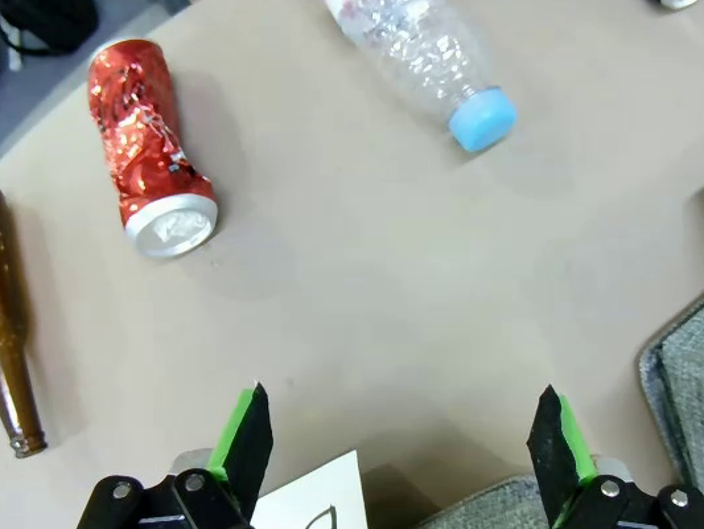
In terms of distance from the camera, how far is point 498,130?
202 mm

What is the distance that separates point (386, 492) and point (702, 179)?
0.733ft

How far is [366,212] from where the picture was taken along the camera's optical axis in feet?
0.729

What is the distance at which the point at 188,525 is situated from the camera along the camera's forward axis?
0.302 ft

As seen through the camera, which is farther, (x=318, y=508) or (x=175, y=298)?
(x=175, y=298)

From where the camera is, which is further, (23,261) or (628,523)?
(23,261)

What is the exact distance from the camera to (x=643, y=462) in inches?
7.15

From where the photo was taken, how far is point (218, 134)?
0.795ft

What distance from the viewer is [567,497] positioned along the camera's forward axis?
0.329 feet

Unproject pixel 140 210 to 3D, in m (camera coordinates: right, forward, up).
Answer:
(-0.092, 0.193, 0.024)

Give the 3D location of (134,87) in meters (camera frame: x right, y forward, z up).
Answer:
(-0.106, 0.207, 0.087)

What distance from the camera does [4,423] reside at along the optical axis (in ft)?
0.686

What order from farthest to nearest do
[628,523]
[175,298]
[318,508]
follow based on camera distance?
[175,298], [318,508], [628,523]

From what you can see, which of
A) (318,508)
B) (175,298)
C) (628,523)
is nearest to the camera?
(628,523)

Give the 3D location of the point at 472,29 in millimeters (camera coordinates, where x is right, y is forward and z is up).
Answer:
(62, 228, 126)

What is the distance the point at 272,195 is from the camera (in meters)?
0.231

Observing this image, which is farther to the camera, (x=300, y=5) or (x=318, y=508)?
(x=300, y=5)

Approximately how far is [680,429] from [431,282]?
13.9cm

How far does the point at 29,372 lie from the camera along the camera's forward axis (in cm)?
23.5

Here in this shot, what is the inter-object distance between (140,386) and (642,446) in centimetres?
25.1

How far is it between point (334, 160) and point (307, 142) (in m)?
0.018

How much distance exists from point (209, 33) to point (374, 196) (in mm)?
148

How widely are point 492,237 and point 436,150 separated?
1.94 inches
